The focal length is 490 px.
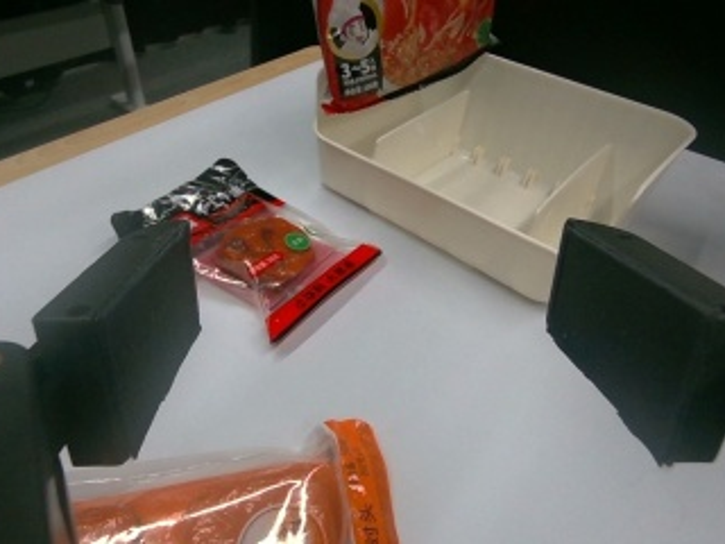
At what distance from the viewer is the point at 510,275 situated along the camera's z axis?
0.320 m

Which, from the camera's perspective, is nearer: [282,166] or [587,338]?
[587,338]

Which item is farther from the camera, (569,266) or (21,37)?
(21,37)

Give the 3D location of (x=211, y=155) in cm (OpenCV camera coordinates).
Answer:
(-13.4, -10.4, 43.1)

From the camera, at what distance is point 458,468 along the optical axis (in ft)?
0.791

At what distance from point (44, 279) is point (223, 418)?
0.531 feet

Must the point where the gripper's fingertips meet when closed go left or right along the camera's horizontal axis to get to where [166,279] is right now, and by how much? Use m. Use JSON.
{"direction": "left", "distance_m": 0.035}

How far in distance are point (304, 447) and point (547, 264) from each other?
0.566ft

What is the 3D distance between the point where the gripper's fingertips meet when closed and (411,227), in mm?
254

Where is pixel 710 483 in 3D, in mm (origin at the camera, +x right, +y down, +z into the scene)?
(170, 104, 247)

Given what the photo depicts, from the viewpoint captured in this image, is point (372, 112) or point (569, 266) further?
point (372, 112)

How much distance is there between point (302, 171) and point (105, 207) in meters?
0.159

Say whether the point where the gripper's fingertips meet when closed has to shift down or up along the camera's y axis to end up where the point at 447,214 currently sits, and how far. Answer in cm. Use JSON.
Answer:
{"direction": "up", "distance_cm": 3.3}

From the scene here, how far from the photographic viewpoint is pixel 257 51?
1.500 metres

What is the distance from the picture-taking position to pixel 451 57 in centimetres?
38.8

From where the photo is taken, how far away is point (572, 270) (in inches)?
3.82

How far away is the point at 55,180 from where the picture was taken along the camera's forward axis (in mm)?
386

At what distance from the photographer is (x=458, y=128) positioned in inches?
17.18

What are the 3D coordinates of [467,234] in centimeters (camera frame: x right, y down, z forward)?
(6.8, -2.4, 32.3)

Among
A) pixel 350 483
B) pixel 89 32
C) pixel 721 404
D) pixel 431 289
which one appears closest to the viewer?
pixel 721 404

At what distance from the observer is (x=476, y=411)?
26.5cm

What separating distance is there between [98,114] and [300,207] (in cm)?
178.3

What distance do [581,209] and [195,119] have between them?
0.359m

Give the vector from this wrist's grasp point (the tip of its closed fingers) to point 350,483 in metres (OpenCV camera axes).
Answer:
(-0.006, 0.099, 0.110)

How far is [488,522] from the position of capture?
0.223m

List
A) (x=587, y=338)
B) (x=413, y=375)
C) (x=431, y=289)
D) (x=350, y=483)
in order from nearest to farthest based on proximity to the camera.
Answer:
(x=587, y=338), (x=350, y=483), (x=413, y=375), (x=431, y=289)

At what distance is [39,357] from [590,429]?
0.266 meters
